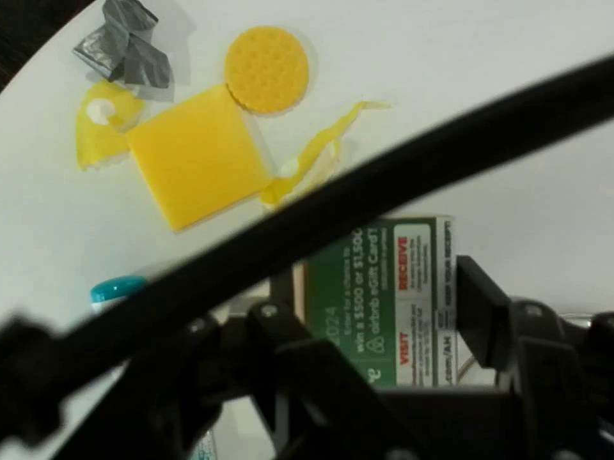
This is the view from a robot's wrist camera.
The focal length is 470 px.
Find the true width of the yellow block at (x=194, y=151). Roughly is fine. 6 centimetres
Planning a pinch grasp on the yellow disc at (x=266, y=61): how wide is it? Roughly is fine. 5 centimetres
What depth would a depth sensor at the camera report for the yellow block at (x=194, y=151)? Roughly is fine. 27 centimetres
